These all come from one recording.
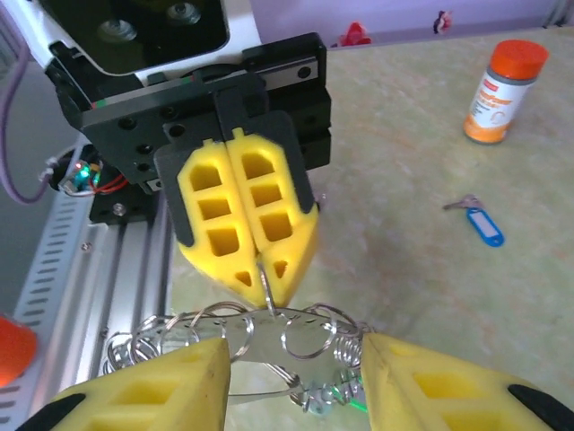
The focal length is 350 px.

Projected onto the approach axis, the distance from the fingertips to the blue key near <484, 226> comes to 25 centimetres.
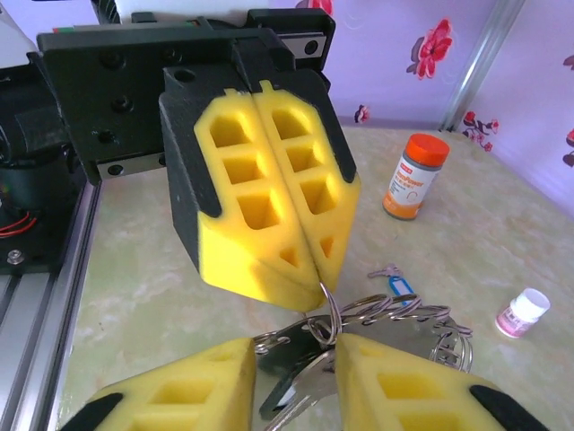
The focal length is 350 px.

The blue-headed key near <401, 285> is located 32 centimetres from the end effector's fingertips.
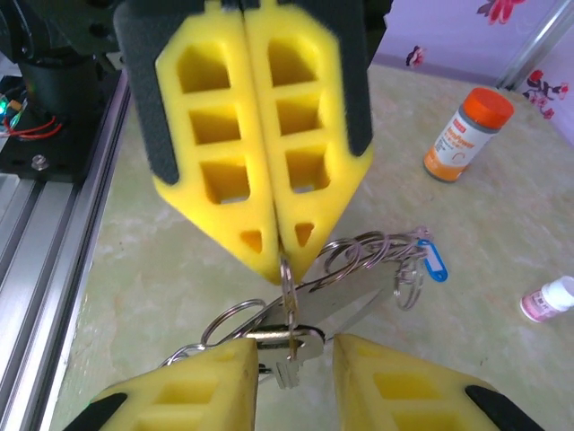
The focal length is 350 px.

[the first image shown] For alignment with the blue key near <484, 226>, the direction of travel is right.
